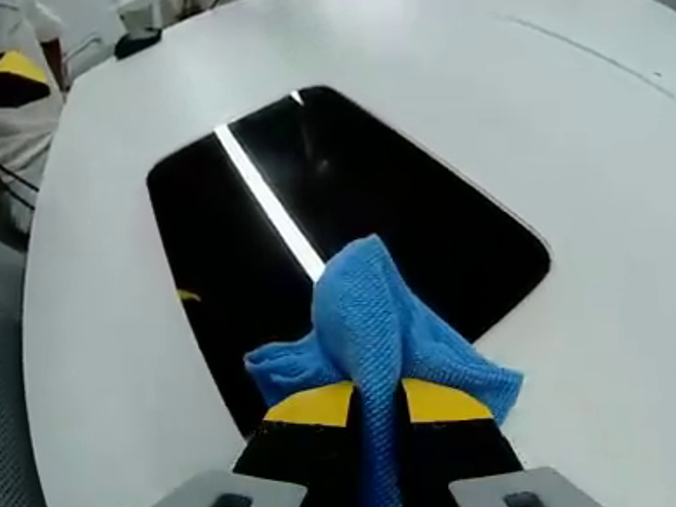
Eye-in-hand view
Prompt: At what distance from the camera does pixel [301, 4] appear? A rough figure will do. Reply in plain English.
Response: It's roughly 48 centimetres from the lens.

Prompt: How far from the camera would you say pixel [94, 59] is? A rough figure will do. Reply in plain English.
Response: It's about 163 centimetres away.

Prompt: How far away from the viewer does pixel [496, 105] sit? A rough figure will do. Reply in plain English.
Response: 24 centimetres or so.

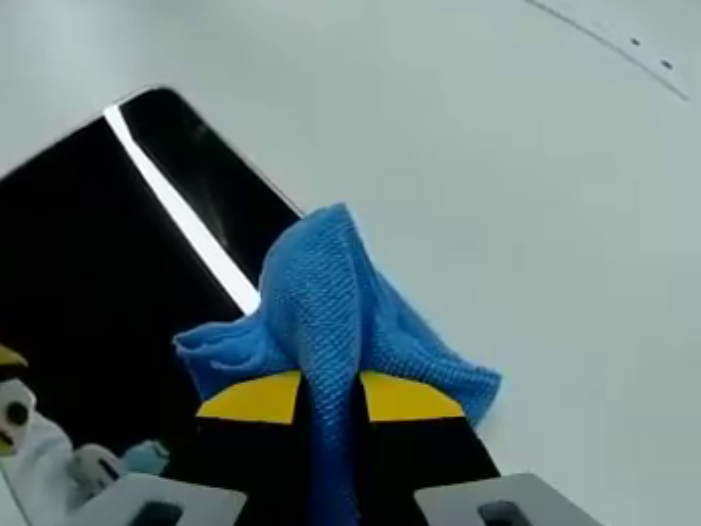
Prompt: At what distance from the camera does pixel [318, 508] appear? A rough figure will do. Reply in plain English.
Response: It's roughly 10 centimetres from the lens.

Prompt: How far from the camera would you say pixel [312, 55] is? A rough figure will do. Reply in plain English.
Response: It's about 23 centimetres away.

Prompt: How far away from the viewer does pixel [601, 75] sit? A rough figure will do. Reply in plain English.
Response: 24 centimetres or so.

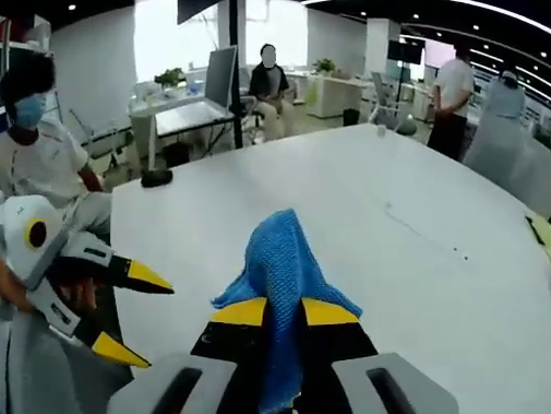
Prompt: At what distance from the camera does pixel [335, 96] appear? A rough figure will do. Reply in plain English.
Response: It's roughly 361 centimetres from the lens.

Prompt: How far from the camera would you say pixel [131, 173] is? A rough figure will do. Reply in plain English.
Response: It's about 206 centimetres away.

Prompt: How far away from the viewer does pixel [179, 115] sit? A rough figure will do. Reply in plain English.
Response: 80 centimetres or so.

